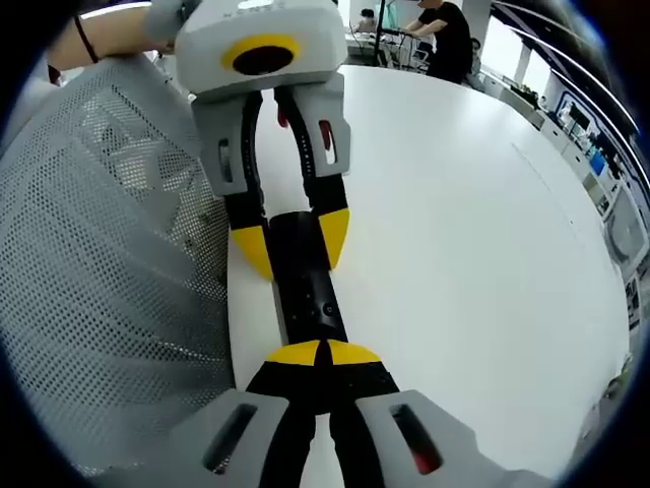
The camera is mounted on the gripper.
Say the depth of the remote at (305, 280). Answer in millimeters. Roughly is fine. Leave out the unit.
147
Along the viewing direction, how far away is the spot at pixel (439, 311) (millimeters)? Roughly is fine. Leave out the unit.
146
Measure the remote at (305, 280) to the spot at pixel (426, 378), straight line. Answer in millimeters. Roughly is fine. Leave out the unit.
118
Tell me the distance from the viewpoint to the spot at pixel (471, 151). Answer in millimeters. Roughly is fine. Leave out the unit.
266
